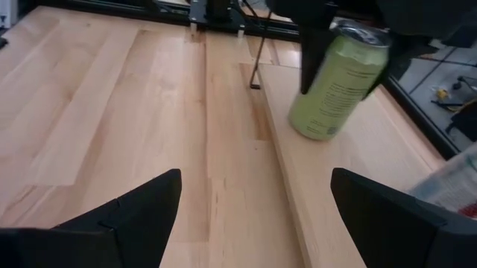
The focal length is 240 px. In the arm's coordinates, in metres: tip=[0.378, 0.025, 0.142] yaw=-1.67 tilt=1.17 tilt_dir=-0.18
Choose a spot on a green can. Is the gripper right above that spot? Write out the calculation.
Green can: pixel (355, 62)
Where the gripper would land: below the picture
Error right in the picture ≈ 0.097 m
Error up in the picture ≈ 0.137 m
Picture right, in the arm's axes = (cos(yaw), sin(yaw)) = (cos(-1.67), sin(-1.67)) = (-0.099, -0.995)
Picture up, in the arm's axes = (-sin(yaw), cos(yaw)) = (0.995, -0.099)
Move = error right × picture right + error up × picture up = 0.097 × (-0.099, -0.995) + 0.137 × (0.995, -0.099) = (0.127, -0.110) m
New position = tip + move = (0.378, 0.025) + (0.127, -0.110) = (0.505, -0.085) m
Length of the move = √(0.127² + (-0.110)²) = 0.168 m
Lined up (within 0.02 m)? 0.168 ≥ 0.02, so no
